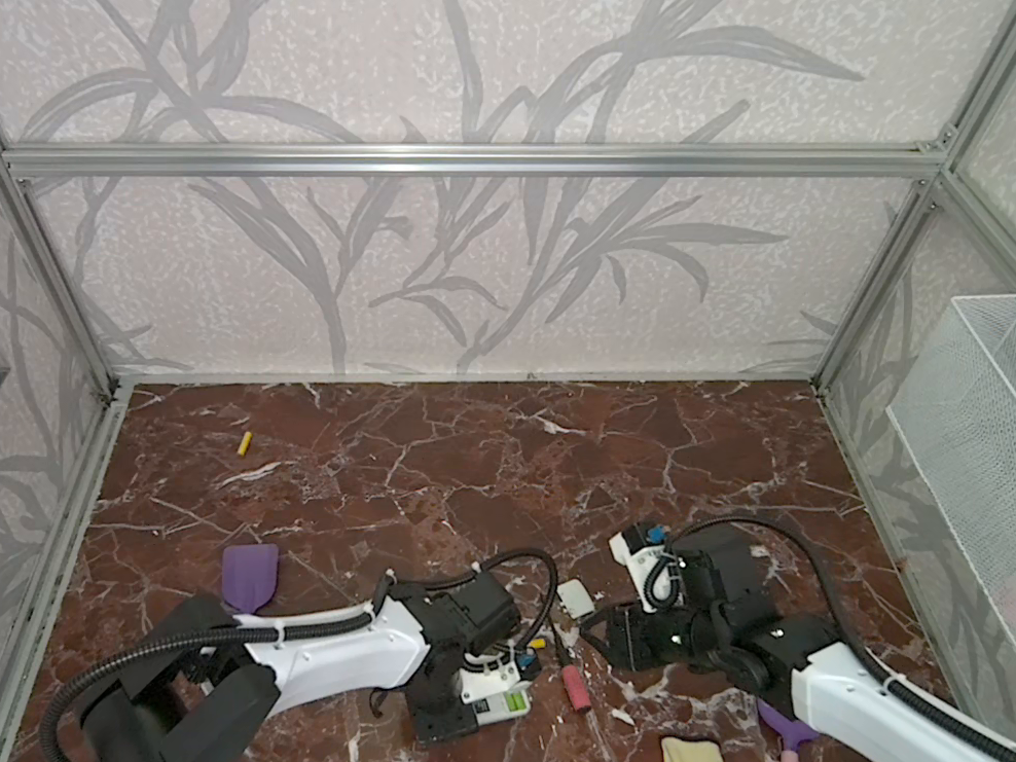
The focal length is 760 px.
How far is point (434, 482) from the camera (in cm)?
112.2
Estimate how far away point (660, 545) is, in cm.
77.9
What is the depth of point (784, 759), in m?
0.849
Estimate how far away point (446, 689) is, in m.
0.754
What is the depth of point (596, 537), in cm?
105.5
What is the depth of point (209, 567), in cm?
103.0
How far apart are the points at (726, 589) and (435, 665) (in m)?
0.265
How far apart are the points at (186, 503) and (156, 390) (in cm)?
25.7
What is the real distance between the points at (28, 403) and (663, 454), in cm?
94.0
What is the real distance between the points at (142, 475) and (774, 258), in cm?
99.5
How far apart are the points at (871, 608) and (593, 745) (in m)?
0.425
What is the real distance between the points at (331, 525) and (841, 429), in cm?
84.3
